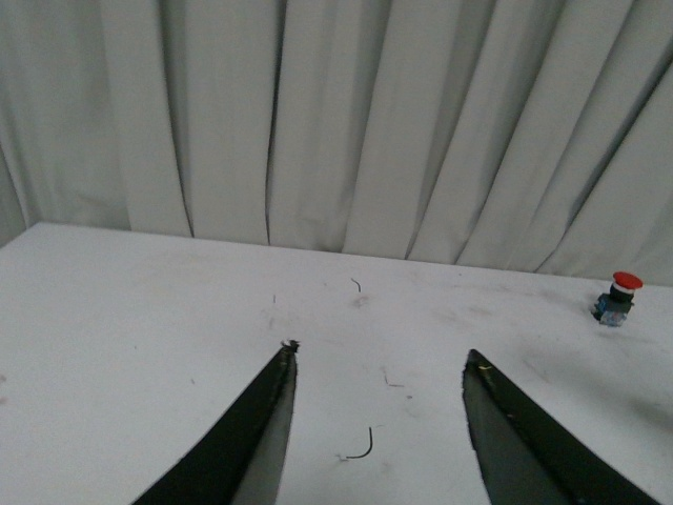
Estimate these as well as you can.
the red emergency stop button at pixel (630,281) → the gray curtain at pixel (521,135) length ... 260 millimetres
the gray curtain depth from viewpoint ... 553 millimetres
